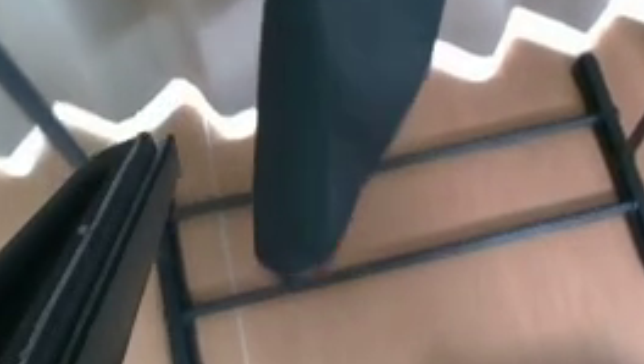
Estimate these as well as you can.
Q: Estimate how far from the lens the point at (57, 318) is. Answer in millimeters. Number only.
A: 168
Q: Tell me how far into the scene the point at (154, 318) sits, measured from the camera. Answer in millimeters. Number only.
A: 1298
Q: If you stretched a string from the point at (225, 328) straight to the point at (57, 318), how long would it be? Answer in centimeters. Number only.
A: 114.6
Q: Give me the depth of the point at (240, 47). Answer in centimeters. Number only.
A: 127.7
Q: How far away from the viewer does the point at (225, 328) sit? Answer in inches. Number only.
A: 50.8
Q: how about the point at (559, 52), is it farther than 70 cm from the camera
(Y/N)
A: Y.
